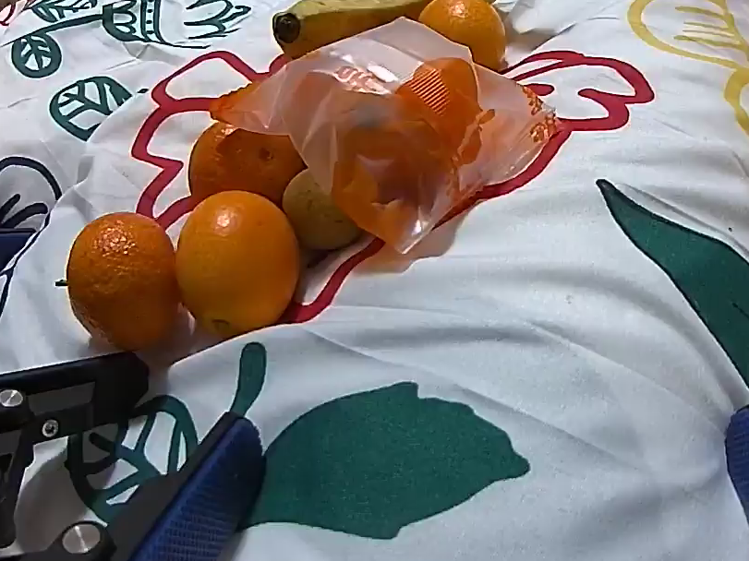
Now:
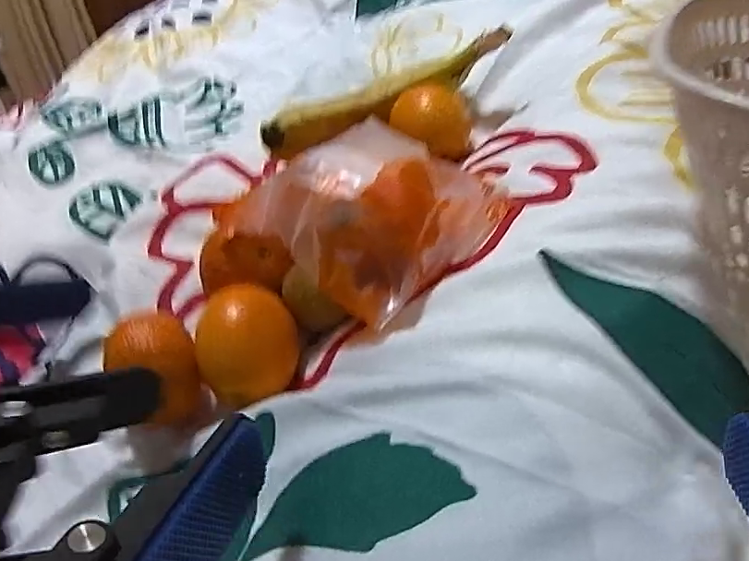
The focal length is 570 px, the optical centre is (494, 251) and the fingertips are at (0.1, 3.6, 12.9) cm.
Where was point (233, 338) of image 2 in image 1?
[222, 251]
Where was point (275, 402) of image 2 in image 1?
[268, 333]
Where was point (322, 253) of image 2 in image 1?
[341, 157]
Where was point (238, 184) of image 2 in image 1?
[241, 80]
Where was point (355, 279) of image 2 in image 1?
[377, 191]
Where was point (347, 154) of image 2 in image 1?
[377, 49]
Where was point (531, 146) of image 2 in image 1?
[578, 69]
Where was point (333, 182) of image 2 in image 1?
[362, 75]
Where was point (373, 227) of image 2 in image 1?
[407, 131]
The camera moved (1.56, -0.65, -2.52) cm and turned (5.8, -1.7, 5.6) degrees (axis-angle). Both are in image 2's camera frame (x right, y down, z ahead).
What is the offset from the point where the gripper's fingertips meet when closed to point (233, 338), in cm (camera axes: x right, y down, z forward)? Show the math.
Same point in image 1: (222, 251)
Lens distortion: too large to triangulate
Depth by eye ~ 16.3 cm
Right of the camera ~ -8.1 cm
Down from the camera ~ 2.7 cm
From the fingertips = (right, down, depth) - fingertips = (-8.1, 2.7, 16.3) - (0.1, 3.6, 12.9) = (-8.2, -0.9, 3.4) cm
Between the fingers? no
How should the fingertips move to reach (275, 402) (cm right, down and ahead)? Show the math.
Same point in image 1: (268, 333)
Lens distortion: too large to triangulate
Depth by eye ~ 15.5 cm
Right of the camera ~ -6.5 cm
Down from the camera ~ 4.5 cm
From the fingertips = (right, down, depth) - fingertips = (-6.5, 4.5, 15.5) - (0.1, 3.6, 12.9) = (-6.6, 0.9, 2.6) cm
Between the fingers? no
